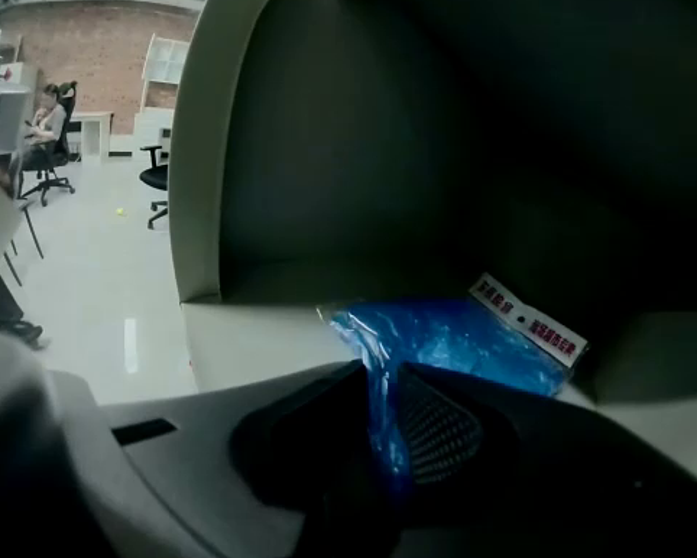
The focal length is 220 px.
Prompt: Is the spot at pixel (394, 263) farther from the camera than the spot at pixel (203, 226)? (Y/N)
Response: Y

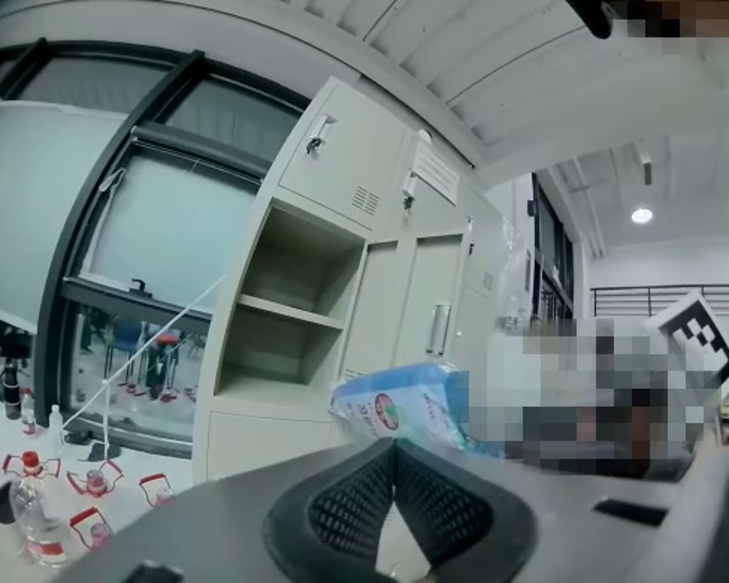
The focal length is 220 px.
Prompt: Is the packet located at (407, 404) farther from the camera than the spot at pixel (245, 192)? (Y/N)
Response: N

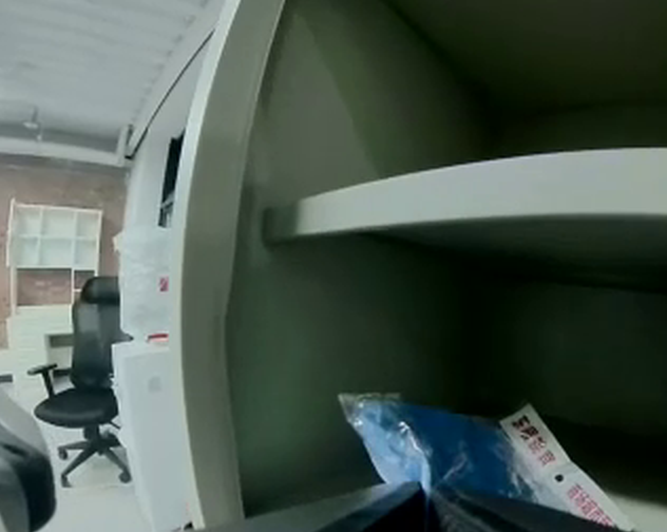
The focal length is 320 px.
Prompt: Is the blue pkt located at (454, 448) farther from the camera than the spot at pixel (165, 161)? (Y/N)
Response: N

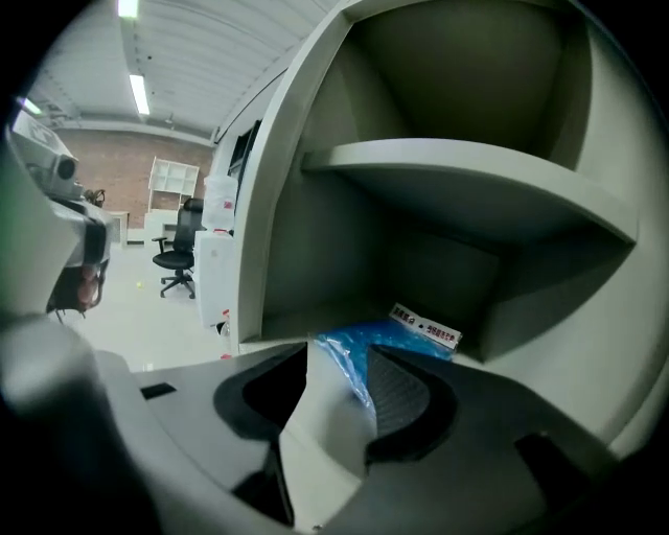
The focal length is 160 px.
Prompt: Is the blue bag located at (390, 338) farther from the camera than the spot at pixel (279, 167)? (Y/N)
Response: Y

